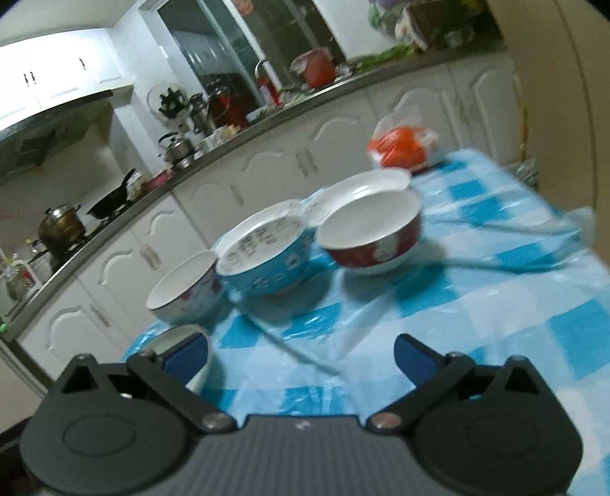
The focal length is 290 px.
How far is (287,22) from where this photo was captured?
55.39 inches

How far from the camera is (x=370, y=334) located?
214mm

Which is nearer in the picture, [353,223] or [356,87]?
[353,223]

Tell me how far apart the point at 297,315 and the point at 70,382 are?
22.7 cm

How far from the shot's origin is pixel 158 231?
51.31 inches

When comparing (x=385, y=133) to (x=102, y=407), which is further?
(x=385, y=133)

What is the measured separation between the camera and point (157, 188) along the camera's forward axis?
4.444 ft

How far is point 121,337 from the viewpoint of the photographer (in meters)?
0.964

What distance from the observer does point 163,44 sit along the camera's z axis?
56.23 inches

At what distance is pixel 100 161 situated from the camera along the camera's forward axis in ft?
4.869

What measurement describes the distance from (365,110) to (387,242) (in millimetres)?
1018

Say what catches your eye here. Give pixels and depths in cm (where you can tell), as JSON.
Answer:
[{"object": "white plate", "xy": [365, 187]}, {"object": "blue-and-white tablecloth", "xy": [496, 307], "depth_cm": 17.3}, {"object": "red bowl", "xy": [375, 237]}, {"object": "blue bowl", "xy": [265, 257]}, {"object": "orange plastic bag", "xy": [400, 149], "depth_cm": 43.5}, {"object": "white bowl", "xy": [188, 291], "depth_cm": 31.3}]

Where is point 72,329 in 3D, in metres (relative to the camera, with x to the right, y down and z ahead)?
(-0.866, 0.282, 0.778)

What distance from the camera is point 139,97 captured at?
1.518 m

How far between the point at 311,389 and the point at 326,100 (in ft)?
3.690

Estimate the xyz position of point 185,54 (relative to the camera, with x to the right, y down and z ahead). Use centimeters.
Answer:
(-82.6, -137.5, 155.9)

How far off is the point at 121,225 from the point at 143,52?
1.306 metres

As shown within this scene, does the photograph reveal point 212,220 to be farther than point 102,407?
Yes
